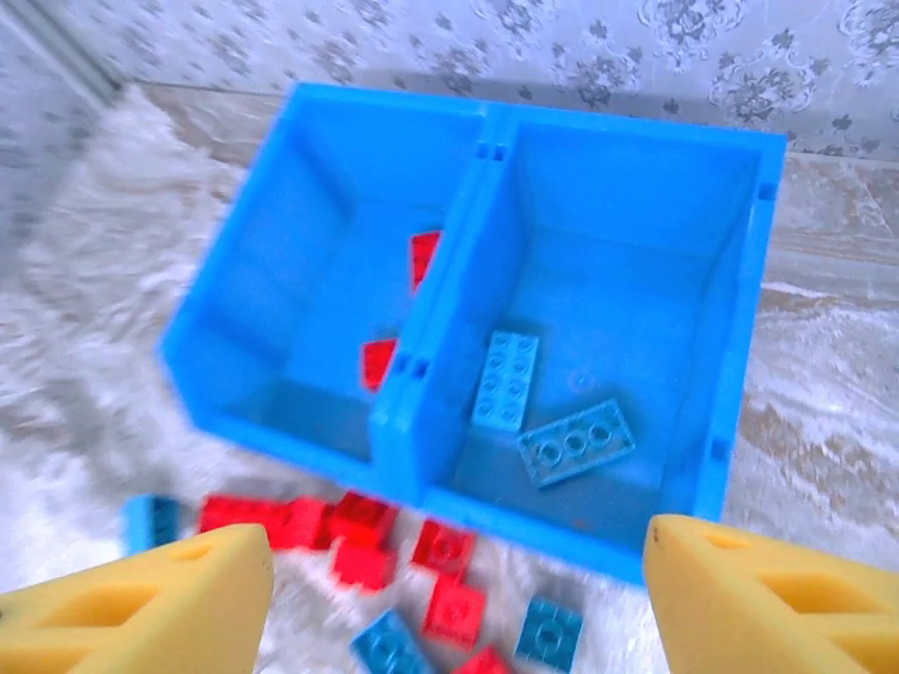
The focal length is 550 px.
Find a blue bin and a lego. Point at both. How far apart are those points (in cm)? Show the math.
Blue bin: pixel (607, 238), depth ≈ 39.9 cm
Lego: pixel (444, 548), depth ≈ 33.2 cm
Offset in the image plane ≈ 23.2 cm
Depth offset = 39.9 - 33.2 = 6.7 cm
Total distance = sqrt(offset in the image plane^2 + depth offset^2) = sqrt(23.2^2 + 6.7^2) = 24.1 cm
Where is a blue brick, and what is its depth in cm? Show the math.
Position in the image: (559, 450)
Edges: (526, 463), (625, 425)
Size in pixels = sqrt((625 - 526)^2 + (463 - 425)^2) = 106 px
Actual size ≈ 6.6 cm
Distance from the camera = focal length * actual size / size in pixels = 550 * 6.6 / 106 = 34.2 cm
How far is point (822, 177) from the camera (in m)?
0.390
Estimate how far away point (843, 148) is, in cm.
40.5
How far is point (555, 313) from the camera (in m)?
0.389
